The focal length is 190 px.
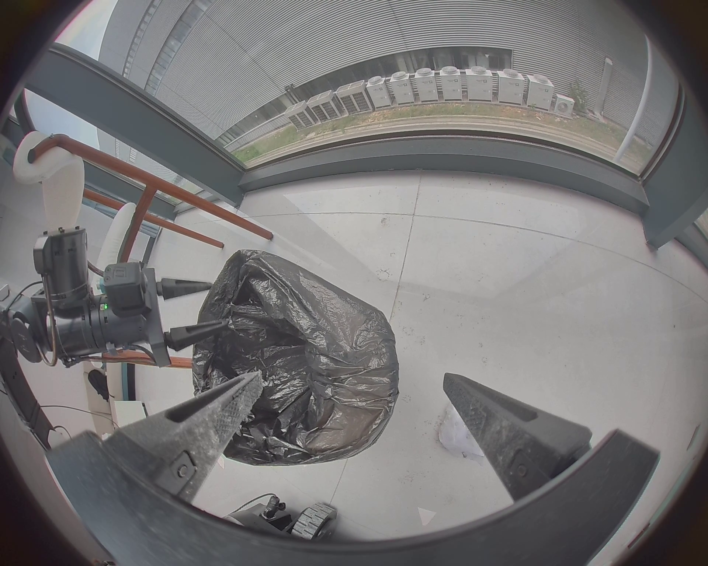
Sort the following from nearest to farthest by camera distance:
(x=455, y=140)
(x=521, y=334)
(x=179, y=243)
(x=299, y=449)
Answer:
(x=299, y=449) → (x=521, y=334) → (x=455, y=140) → (x=179, y=243)

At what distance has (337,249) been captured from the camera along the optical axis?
48.0 centimetres

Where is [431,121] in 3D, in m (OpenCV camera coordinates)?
(0.187, -0.387, 0.348)

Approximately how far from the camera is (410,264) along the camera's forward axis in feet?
1.292

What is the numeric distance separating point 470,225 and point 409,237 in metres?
0.136

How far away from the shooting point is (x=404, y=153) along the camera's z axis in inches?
15.88

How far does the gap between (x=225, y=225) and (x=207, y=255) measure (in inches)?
7.26

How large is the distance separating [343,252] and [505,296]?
367mm

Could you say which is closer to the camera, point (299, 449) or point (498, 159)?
point (299, 449)

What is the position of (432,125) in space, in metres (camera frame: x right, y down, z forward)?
(0.193, -0.385, 0.361)

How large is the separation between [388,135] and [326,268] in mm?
398

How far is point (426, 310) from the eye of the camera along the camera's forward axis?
36.0 centimetres

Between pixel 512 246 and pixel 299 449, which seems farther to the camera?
pixel 512 246

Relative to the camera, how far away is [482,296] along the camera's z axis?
0.320 metres

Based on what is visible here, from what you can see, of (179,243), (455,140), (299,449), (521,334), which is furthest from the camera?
(179,243)

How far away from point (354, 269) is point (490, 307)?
29.8 centimetres

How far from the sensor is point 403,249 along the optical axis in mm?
407

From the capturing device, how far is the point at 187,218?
116.5 centimetres

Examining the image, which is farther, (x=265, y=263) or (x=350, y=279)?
(x=350, y=279)

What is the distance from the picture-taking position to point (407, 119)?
0.366m

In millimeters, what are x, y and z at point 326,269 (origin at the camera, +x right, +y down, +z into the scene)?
(-65, -38, 479)

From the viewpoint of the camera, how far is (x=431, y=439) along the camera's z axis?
0.294 metres

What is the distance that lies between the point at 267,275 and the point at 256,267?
20 millimetres
